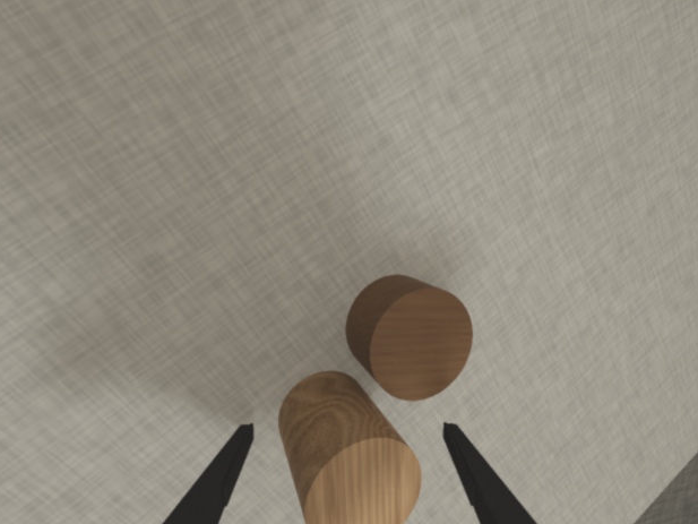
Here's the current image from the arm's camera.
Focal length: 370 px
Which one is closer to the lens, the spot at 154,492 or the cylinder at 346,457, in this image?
The cylinder at 346,457.
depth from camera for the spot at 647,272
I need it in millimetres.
Around 206 mm.
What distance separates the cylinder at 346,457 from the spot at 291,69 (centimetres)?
Around 12.4 cm.
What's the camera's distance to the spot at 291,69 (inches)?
Around 4.9 in.
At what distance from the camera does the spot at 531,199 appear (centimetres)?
Around 16.9 cm.
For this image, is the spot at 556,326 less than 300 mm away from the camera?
Yes.
